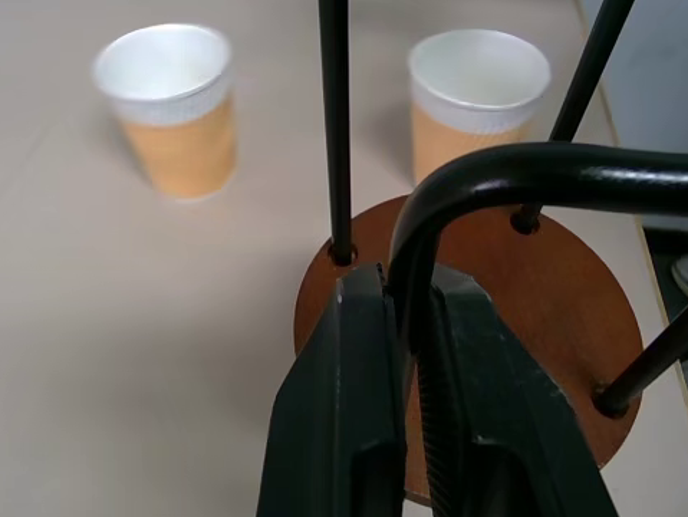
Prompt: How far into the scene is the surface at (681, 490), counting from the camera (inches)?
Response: Close to 9.6 in.

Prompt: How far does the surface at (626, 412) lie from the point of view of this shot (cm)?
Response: The surface at (626, 412) sits about 13.6 cm away.

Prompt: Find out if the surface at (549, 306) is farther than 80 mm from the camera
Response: yes

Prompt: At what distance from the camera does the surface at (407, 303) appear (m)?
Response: Looks like 0.081 m.

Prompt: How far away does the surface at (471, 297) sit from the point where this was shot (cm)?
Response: Looks like 7.9 cm.

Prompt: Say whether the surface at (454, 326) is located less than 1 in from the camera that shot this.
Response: no

